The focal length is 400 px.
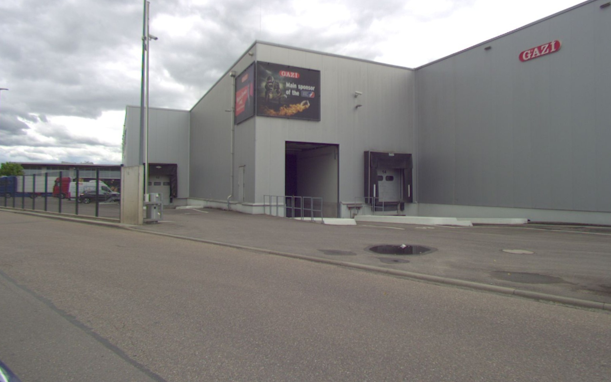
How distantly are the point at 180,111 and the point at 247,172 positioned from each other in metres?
21.9

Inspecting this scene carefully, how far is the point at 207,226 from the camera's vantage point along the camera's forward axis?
578 inches

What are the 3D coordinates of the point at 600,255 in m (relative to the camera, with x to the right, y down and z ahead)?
(6.26, 1.33, 8.36)

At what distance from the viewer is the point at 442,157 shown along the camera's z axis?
24.8 metres

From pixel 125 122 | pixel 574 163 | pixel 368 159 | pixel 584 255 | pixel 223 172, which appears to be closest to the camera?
pixel 584 255

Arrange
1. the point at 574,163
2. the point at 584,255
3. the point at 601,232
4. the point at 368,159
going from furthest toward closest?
the point at 368,159 > the point at 574,163 > the point at 601,232 > the point at 584,255

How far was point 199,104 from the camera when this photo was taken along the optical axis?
3708 centimetres

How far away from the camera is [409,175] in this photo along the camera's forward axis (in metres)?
26.0

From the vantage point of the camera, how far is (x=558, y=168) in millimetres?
18155

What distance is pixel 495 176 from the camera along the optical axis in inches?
839

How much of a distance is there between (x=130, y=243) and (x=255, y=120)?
41.1 ft

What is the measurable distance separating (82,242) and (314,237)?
6225 mm

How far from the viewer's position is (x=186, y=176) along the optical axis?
139 ft

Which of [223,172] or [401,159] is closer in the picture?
[401,159]

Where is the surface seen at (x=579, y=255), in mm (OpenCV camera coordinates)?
(5757, 1320, 8293)

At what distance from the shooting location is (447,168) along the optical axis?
24.4 meters

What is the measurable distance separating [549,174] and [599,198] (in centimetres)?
244

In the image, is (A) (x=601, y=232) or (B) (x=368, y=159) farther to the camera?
(B) (x=368, y=159)

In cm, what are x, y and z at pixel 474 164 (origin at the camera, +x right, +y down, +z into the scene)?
(965, -149, 2256)

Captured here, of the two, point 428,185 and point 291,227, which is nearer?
point 291,227

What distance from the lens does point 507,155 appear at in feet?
67.9

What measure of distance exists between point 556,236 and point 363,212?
43.8ft

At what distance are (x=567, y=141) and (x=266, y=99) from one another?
15.1 metres
